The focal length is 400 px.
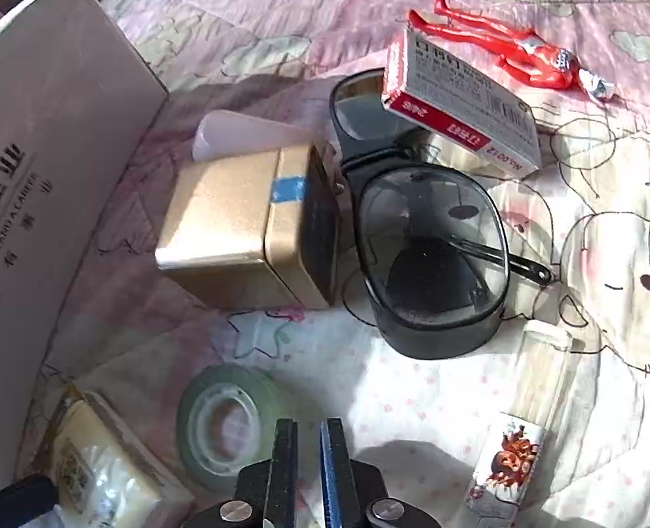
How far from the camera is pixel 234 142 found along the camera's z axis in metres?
0.154

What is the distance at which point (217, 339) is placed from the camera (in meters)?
0.160

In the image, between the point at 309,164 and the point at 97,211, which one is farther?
the point at 97,211

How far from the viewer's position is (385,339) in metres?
0.142

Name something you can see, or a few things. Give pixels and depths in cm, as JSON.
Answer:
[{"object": "small sachet", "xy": [504, 462], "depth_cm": 10.7}, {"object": "red-and-white carton", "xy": [462, 95], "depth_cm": 13.9}, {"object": "tape roll", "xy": [226, 429], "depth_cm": 14.0}, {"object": "gold tin", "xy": [239, 232], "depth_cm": 12.4}]

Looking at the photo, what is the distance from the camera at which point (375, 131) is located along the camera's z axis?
0.160 metres

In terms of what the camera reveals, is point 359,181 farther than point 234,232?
Yes

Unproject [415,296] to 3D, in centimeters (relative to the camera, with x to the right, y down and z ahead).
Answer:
(3.2, 1.1, 14.0)

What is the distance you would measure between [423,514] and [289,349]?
8.8 centimetres

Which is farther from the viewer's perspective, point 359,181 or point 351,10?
point 351,10

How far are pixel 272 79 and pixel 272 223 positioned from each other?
14.6 cm

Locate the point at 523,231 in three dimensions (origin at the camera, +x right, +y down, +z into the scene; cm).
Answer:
(7.9, -1.5, 14.8)

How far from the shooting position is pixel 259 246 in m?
0.120

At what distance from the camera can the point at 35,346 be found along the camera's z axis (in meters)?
0.177

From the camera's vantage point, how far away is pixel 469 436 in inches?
4.76

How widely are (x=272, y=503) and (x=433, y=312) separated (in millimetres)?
84

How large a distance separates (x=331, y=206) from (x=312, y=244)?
2.7 cm

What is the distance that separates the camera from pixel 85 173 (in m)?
0.198
